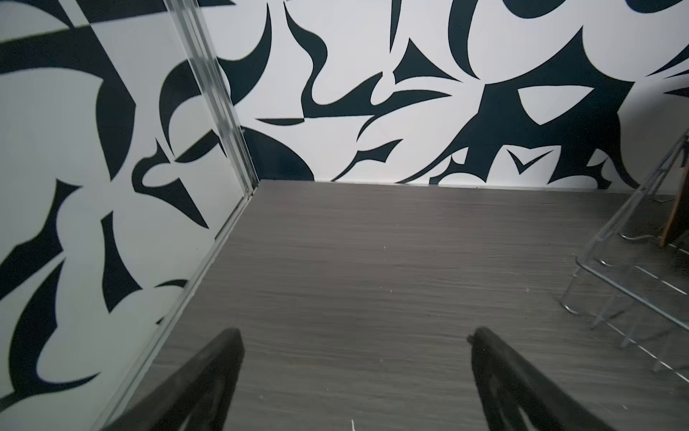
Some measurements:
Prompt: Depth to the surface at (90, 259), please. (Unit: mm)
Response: About 278 mm.

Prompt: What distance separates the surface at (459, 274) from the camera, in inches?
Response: About 13.8 in.

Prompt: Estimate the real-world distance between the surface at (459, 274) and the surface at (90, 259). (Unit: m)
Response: About 0.467 m.

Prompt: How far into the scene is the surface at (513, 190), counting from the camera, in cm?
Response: About 48.1 cm.

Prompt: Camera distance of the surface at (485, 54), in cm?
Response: About 39.1 cm.

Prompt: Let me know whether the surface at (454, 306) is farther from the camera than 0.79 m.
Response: No.

